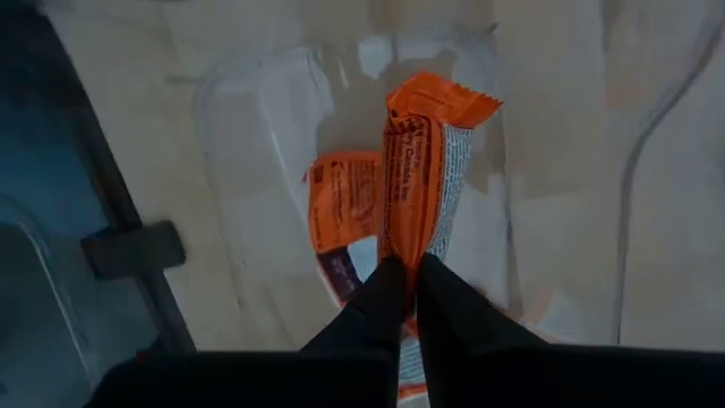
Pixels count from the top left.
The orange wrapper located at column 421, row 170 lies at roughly 10 cm from the camera.
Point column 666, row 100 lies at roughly 15 cm from the camera.
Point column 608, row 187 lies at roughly 17 cm from the camera.
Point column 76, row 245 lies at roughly 21 cm from the camera.
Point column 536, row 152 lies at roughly 17 cm from the camera.
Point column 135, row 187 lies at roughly 20 cm from the camera.
